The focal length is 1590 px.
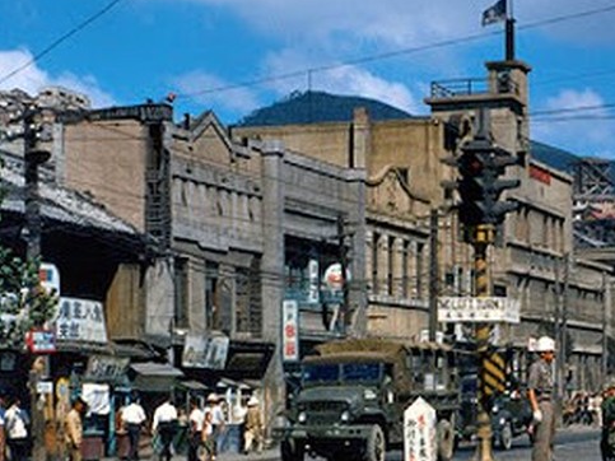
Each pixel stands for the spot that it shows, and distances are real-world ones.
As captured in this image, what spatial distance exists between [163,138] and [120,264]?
15.2 feet

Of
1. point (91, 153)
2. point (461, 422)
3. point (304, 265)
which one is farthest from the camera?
point (304, 265)

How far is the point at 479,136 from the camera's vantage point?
2365 centimetres

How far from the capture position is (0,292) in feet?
117

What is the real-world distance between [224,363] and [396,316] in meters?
16.2

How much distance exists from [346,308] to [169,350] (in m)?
12.0

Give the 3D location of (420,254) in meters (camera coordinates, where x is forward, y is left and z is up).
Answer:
(73.25, -5.21, -1.08)

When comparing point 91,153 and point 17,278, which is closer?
point 17,278

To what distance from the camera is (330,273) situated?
204 feet

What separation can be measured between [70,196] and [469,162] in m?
28.9

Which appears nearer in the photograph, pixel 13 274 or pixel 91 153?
pixel 13 274

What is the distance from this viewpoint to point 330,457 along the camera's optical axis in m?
37.0

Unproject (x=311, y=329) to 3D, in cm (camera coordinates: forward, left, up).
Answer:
(6179, -15, -382)

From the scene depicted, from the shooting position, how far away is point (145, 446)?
162 ft

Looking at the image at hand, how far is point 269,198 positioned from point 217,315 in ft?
20.1

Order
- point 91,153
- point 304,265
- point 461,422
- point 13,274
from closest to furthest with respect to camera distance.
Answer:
1. point 13,274
2. point 461,422
3. point 91,153
4. point 304,265

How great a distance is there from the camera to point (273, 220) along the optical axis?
5931 cm

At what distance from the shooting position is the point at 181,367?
52.1m

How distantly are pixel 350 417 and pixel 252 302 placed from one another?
2166 cm

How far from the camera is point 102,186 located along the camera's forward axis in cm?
5159

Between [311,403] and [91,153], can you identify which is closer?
[311,403]

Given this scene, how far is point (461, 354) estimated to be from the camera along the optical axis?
4313 centimetres

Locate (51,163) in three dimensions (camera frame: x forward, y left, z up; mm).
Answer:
(50528, 7942, 2075)
